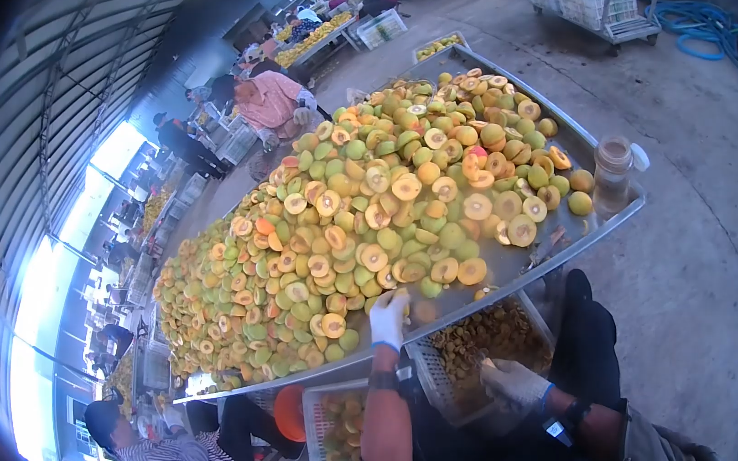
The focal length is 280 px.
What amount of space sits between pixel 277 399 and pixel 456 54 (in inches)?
69.92

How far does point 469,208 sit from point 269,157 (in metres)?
1.485

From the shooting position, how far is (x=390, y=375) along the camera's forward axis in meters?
0.456

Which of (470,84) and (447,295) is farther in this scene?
(470,84)

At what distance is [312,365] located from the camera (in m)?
0.730

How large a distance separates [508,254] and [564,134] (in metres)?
0.420

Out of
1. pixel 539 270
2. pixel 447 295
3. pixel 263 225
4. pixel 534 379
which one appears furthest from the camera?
pixel 263 225

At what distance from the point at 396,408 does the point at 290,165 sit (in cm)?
67.7

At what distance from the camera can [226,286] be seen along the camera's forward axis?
902 mm

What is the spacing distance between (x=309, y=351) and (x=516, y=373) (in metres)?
0.576

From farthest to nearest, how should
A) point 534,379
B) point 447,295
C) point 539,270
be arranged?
point 447,295 → point 539,270 → point 534,379

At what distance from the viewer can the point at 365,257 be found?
2.332ft

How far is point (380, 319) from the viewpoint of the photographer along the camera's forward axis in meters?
0.570

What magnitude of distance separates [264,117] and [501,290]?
1705 mm

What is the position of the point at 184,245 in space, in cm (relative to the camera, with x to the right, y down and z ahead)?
(-98.1, 7.8, 125.9)

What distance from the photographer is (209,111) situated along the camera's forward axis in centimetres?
471.1

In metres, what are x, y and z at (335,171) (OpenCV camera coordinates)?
(-0.095, -0.166, 0.783)

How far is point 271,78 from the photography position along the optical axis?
4.604 feet

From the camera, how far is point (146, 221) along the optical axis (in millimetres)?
4290

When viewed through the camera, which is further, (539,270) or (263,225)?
(263,225)

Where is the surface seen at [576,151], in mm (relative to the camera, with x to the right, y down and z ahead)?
(581, -227, 610)

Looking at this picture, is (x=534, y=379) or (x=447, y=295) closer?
(x=534, y=379)

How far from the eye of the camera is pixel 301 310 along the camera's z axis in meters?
0.737
